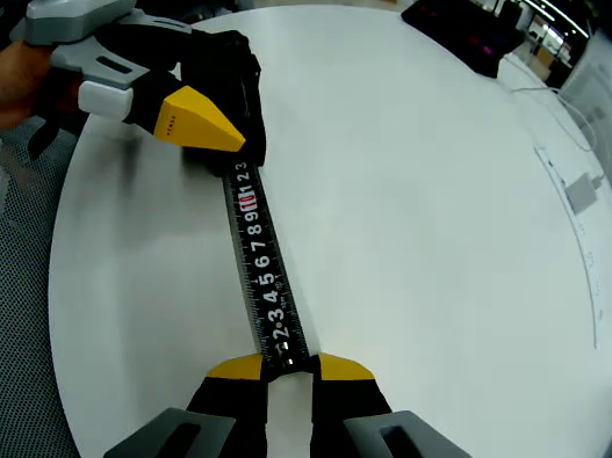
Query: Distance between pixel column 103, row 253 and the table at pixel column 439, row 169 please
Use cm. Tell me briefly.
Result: 27.1 cm
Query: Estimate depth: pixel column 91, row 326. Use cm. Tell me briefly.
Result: Its depth is about 12.0 cm.
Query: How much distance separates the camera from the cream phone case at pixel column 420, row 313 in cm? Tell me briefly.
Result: This image doesn't seem to have a cream phone case in it.
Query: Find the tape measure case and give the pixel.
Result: column 221, row 67
